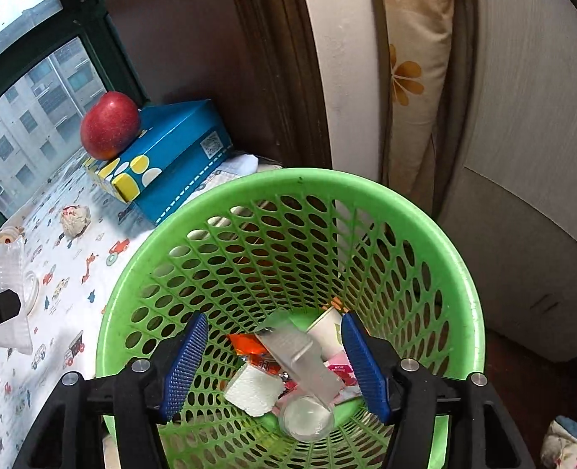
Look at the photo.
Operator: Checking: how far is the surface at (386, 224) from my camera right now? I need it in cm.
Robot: 20.4 cm
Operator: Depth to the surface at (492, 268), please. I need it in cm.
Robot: 44.5 cm
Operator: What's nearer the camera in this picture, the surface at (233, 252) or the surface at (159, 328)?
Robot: the surface at (159, 328)
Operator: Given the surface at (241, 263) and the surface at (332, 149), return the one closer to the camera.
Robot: the surface at (241, 263)
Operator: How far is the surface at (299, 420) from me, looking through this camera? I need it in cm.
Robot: 25.1 cm
